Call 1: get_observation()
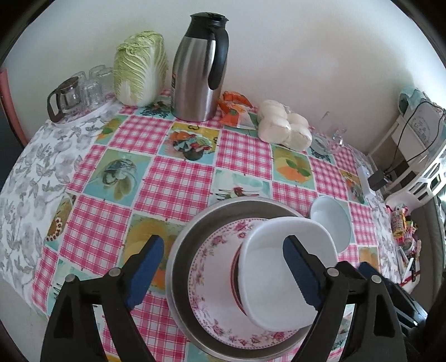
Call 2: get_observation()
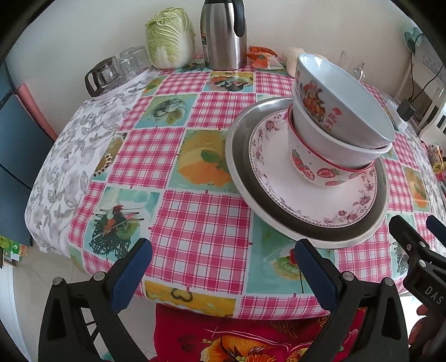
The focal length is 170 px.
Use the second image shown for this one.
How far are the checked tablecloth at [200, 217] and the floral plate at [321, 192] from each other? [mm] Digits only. 153
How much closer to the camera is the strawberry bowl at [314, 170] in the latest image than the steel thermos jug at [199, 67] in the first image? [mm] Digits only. 135
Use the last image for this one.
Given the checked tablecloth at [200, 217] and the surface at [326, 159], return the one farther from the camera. checked tablecloth at [200, 217]
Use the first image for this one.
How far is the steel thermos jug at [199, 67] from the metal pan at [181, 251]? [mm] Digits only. 343
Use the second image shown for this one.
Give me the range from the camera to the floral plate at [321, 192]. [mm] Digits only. 182
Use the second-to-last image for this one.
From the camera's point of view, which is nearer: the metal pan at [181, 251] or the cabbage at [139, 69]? metal pan
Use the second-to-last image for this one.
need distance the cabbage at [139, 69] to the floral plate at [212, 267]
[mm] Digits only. 421
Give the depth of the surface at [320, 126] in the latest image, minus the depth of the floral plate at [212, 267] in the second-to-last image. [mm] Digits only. -96
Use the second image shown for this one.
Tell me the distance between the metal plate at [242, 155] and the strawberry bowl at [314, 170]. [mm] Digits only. 80
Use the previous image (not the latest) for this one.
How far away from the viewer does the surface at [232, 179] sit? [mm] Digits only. 328
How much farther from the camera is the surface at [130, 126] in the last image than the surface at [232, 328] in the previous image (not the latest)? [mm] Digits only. 144
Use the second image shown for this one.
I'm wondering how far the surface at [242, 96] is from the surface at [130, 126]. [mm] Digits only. 249
